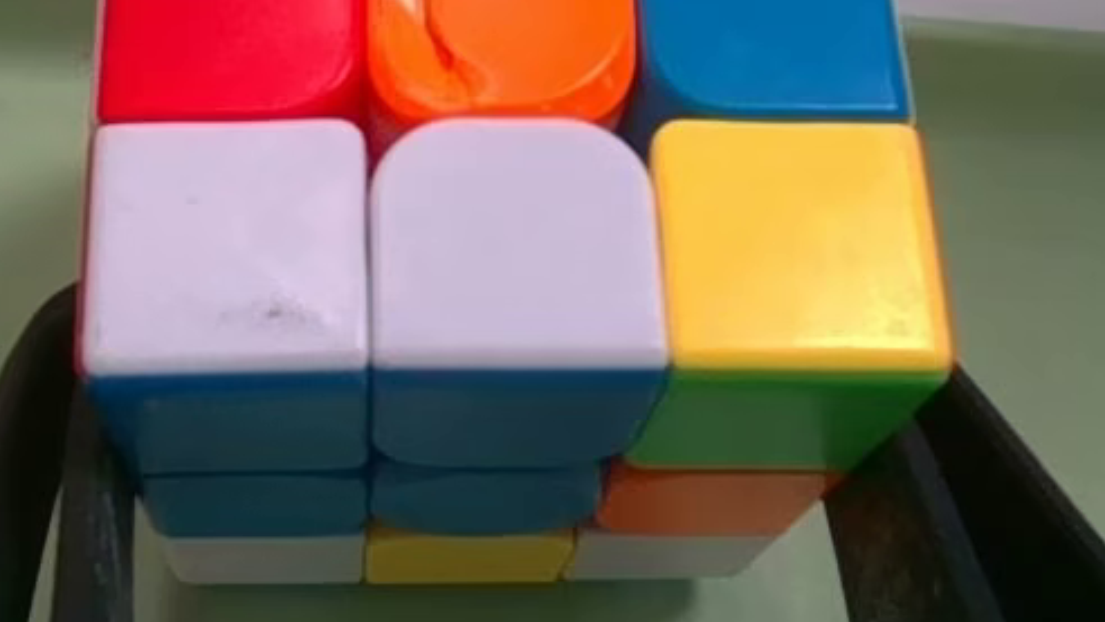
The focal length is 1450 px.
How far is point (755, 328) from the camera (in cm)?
9.9
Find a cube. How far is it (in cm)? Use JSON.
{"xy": [814, 351], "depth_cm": 9.8}
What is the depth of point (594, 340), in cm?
9.8
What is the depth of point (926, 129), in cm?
17.2
